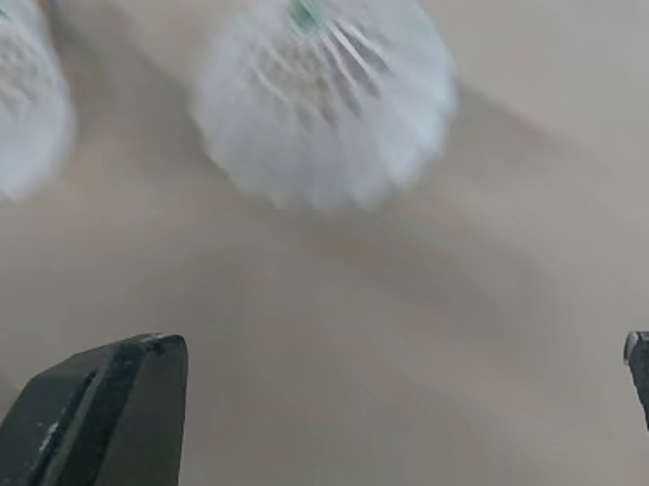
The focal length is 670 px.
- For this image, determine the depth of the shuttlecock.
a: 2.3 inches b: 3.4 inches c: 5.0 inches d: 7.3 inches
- d: 7.3 inches
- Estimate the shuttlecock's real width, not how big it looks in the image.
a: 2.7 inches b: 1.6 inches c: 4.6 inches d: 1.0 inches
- a: 2.7 inches
